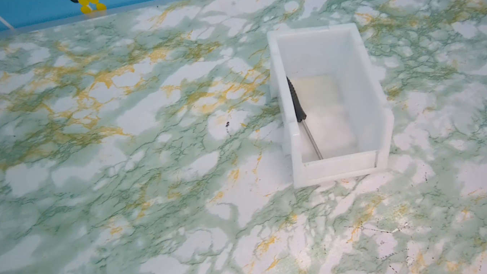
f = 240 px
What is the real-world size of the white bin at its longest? 18.6 centimeters
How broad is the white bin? 12.5 centimeters
